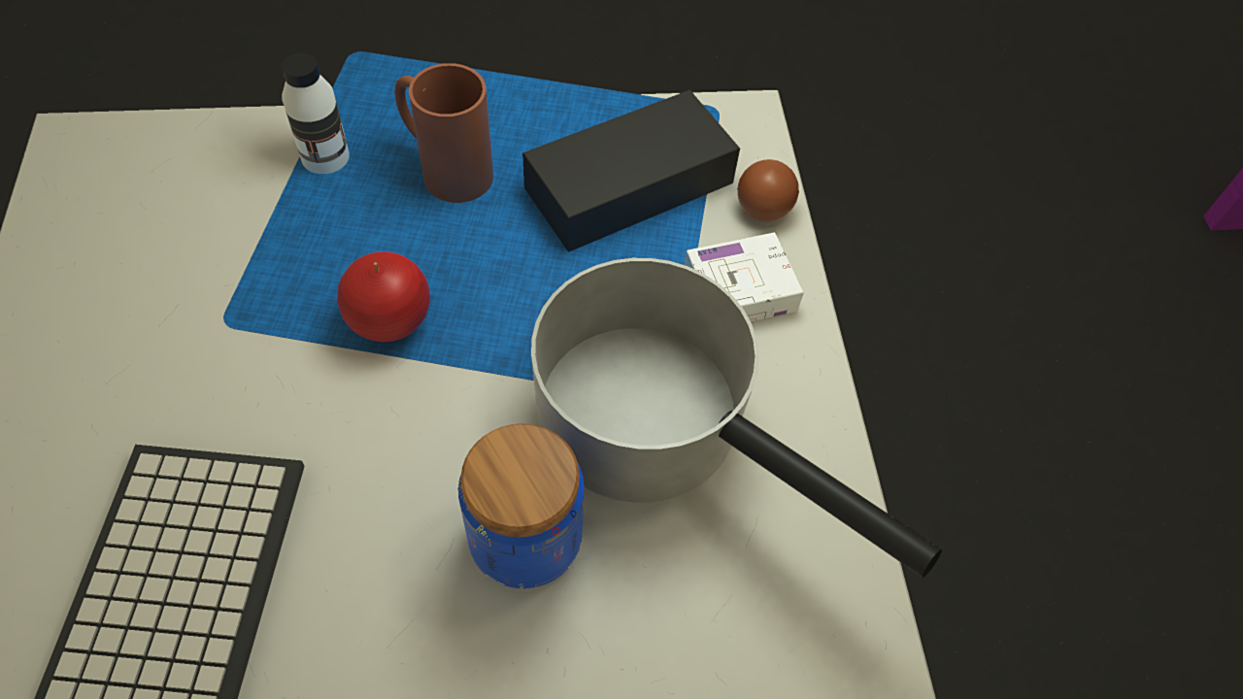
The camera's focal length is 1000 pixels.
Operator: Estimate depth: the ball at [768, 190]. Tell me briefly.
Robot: Somewhere near 89.6 centimeters.
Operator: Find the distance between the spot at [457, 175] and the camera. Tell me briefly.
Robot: The spot at [457, 175] sits about 90.4 centimeters away.
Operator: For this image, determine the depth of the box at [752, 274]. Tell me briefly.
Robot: The depth is 86.7 centimeters.
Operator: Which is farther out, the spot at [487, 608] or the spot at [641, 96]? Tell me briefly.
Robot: The spot at [641, 96] is further.
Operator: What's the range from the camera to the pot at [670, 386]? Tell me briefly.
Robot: I'd estimate 83.1 centimeters.
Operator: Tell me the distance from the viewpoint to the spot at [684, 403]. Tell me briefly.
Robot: Roughly 82.3 centimeters from the viewpoint.
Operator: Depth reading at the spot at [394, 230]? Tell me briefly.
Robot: I'd estimate 91.3 centimeters.
